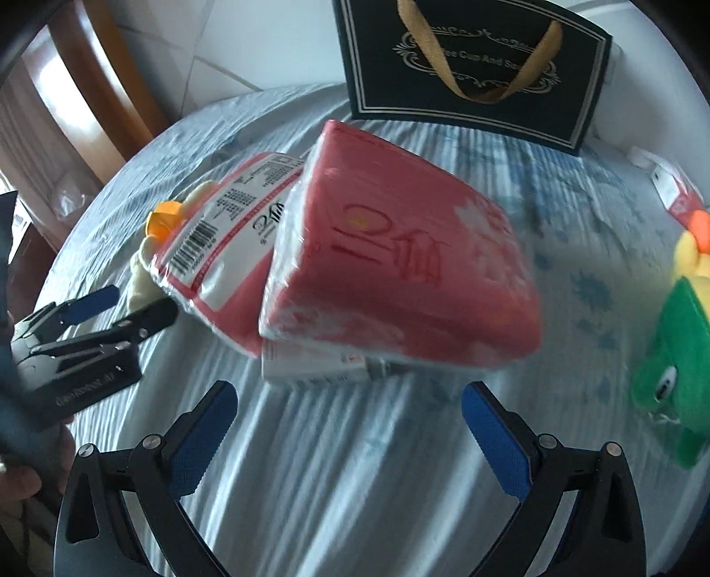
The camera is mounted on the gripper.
**Question:** How much distance separates the camera from the small box at (315, 366)?
**Answer:** 0.120 m

**Question:** Estimate the real-world distance between the surface at (309, 436) and the small box at (315, 366).
**Answer:** 0.044 m

**Question:** How far away does the surface at (575, 319) sit from the point where this was shot?
**Answer:** 0.136 m

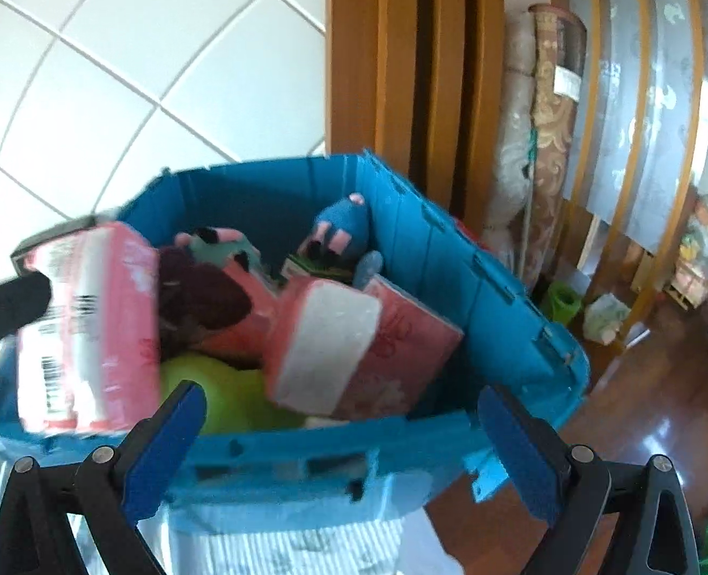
**Question:** How much distance separates the camera from the surface at (345, 527)?
**Answer:** 0.324 m

**Question:** Estimate the real-world distance between the pink tissue pack at (349, 350) and the surface at (260, 557).
**Answer:** 0.307 m

**Question:** How far away does the green ball at (226, 398) sit from the point where this was shot?
**Answer:** 0.198 m

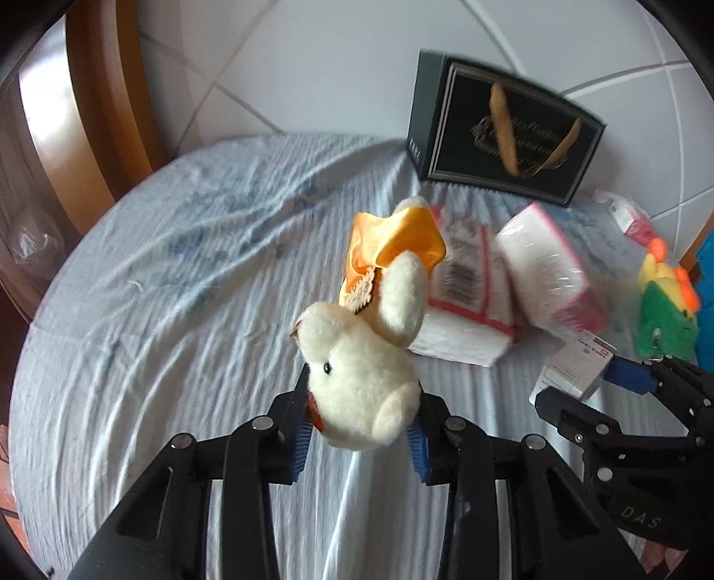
**Question:** How much distance separates the camera from the cream plush rabbit at (357, 379)?
**Answer:** 0.084 m

**Question:** Estimate the real-world distance between the tissue packs at (468, 290) and the cloth-covered table at (156, 312).
**Answer:** 0.256 m

**Question:** How far away does the black gift bag at (504, 134) sit from the point where this was shot?
**Answer:** 0.244 m

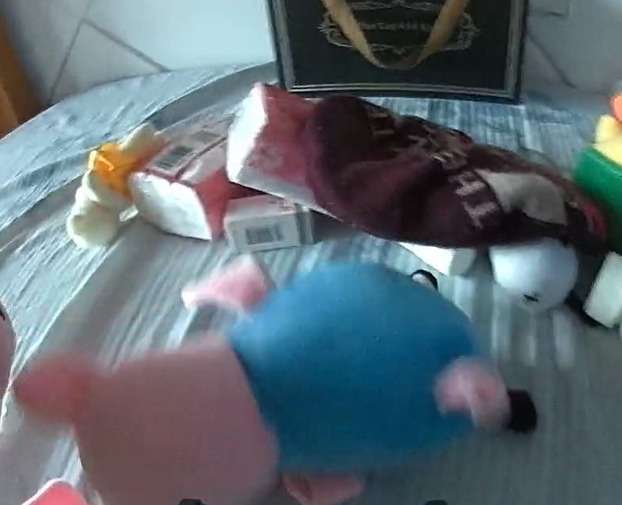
**Question:** How much distance separates the camera from the blue-shirted pig plush at (324, 364)?
**Answer:** 0.167 m

**Question:** Estimate the real-world distance between the blue-shirted pig plush at (324, 364) and the surface at (291, 425).
**Answer:** 0.026 m

**Question:** How far away does the surface at (421, 53) sit from the point where this was shot?
**Answer:** 0.495 m

